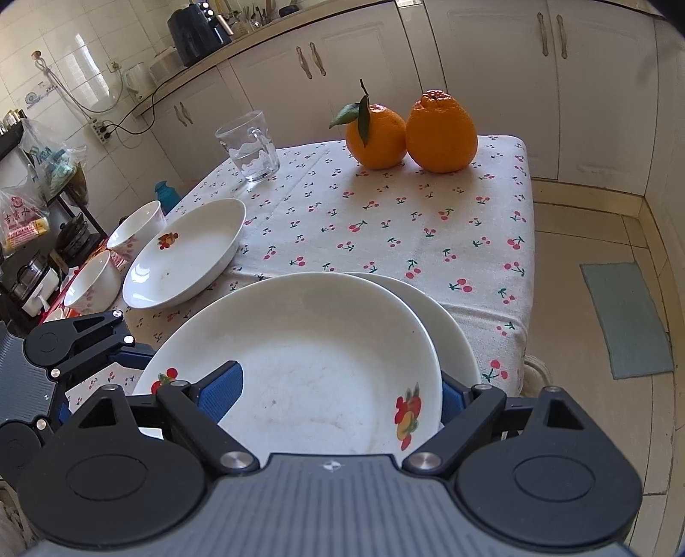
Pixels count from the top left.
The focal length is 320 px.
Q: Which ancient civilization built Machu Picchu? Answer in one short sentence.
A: The Inca built Machu Picchu.
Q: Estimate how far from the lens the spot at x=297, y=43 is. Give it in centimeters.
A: roughly 89.2 cm
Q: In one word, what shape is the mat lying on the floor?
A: Rectangular
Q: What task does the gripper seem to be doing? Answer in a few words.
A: Picking up a plate
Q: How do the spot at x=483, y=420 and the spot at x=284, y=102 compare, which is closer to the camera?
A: the spot at x=483, y=420
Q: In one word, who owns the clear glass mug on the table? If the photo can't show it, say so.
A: Unknown
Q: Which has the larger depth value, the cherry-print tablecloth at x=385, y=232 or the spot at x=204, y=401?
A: the cherry-print tablecloth at x=385, y=232
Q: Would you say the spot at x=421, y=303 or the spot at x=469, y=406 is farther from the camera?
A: the spot at x=421, y=303
